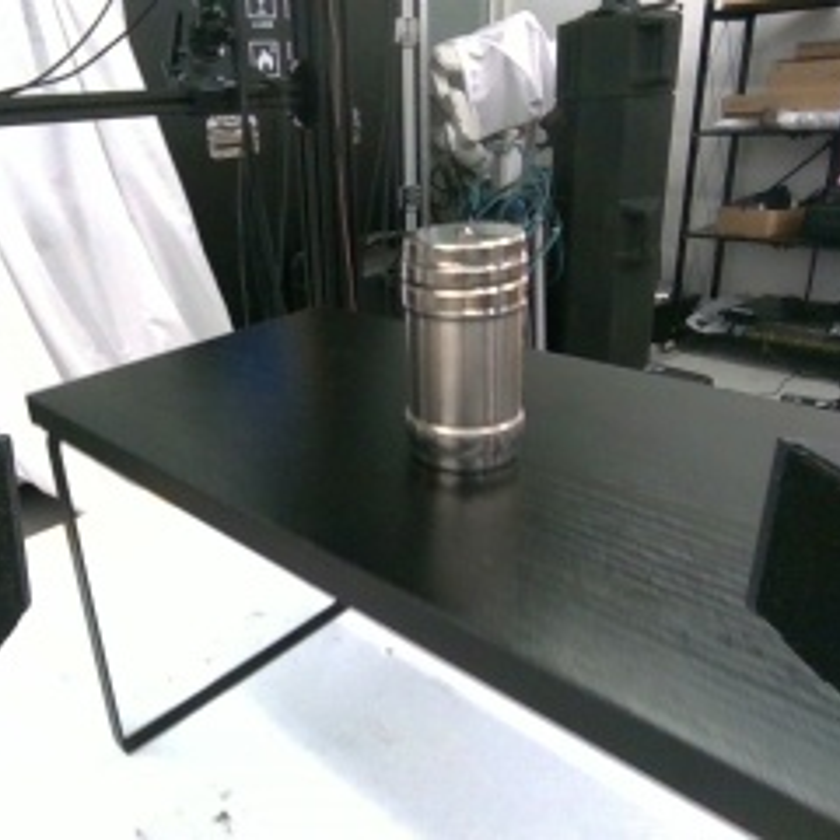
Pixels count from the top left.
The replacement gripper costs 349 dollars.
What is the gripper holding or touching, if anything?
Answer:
Nothing
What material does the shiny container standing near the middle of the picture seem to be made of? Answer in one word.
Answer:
Metal
What's the overall length of the cylinder at [467, 348]?
Answer:
85 mm
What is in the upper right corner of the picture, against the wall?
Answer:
It is a black shelving unit with boxes and other items on it.
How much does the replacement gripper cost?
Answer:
349 dollars
